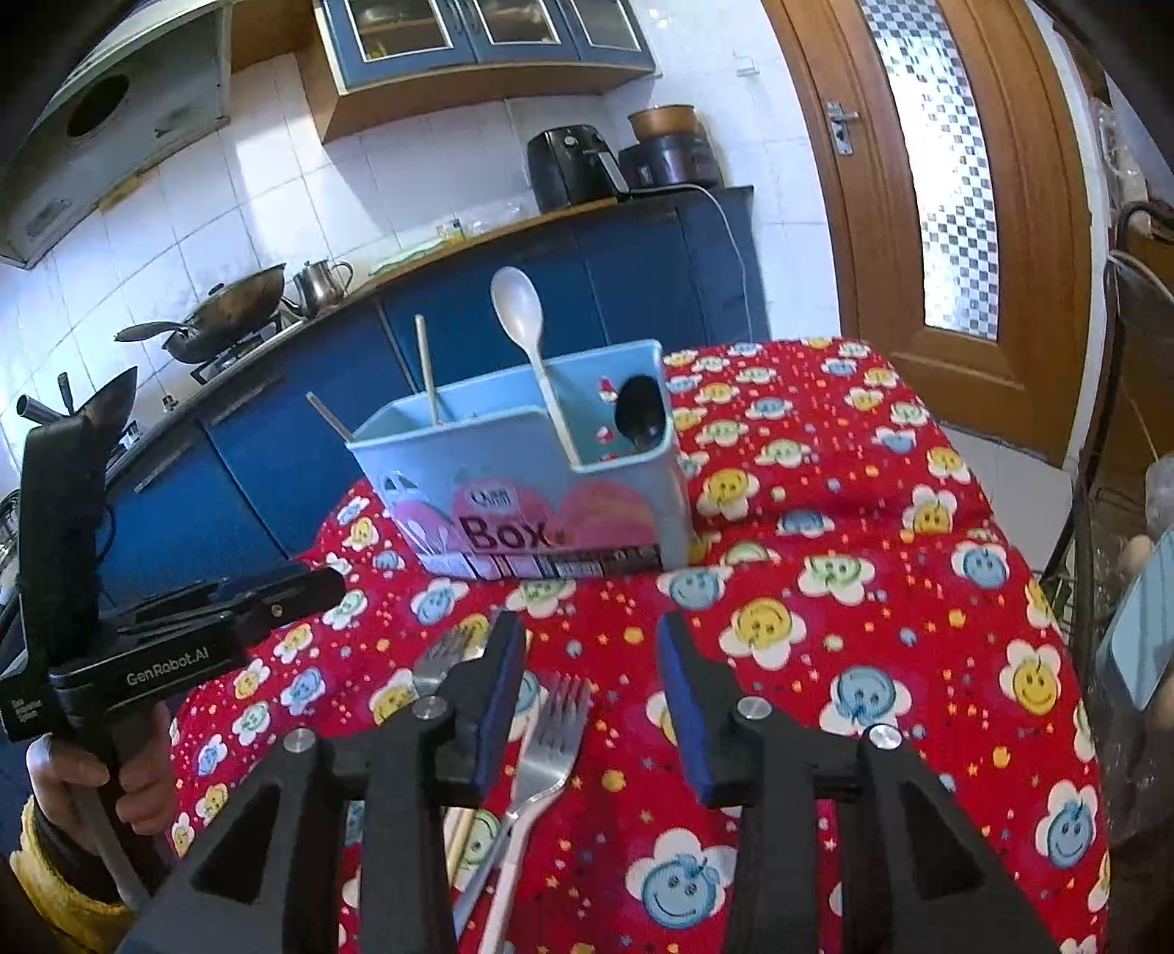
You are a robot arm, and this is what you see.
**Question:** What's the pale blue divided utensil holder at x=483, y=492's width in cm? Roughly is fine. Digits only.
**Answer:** 13

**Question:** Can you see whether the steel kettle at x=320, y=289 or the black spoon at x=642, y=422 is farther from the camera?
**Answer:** steel kettle

